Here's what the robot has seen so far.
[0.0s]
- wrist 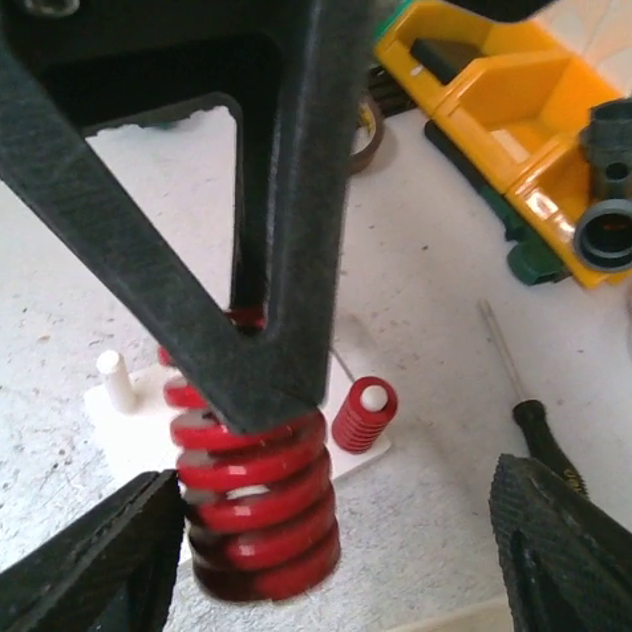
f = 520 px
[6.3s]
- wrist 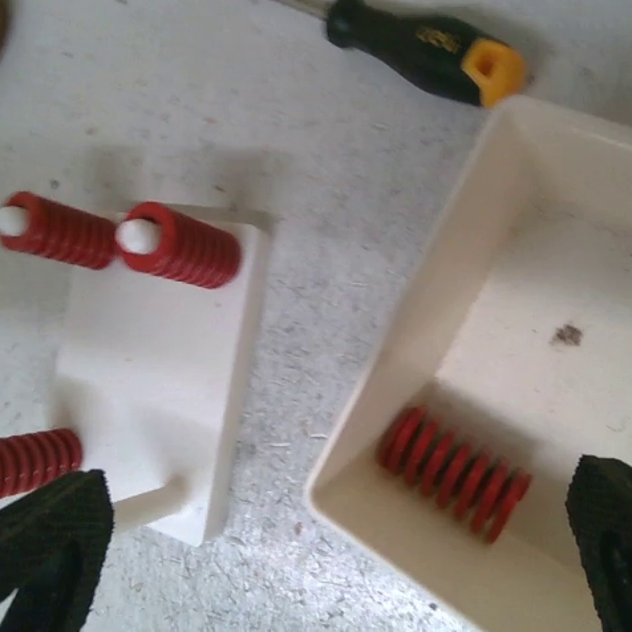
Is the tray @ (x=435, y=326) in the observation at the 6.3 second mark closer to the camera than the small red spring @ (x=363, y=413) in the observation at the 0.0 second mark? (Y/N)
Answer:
Y.
